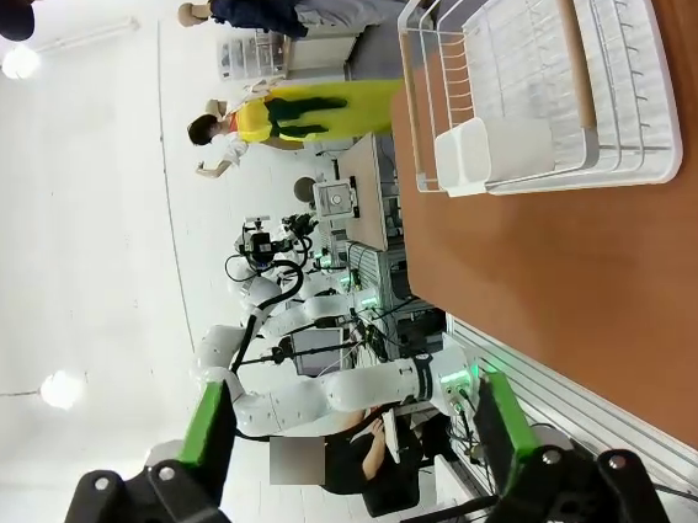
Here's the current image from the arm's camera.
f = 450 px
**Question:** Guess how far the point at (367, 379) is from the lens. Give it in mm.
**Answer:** 1109

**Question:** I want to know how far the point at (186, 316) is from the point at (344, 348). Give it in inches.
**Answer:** 116.1

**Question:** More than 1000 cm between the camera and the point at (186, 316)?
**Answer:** No

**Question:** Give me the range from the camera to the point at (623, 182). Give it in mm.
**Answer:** 425

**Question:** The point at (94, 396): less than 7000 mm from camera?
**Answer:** Yes

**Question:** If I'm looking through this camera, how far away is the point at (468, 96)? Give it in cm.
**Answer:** 82.2

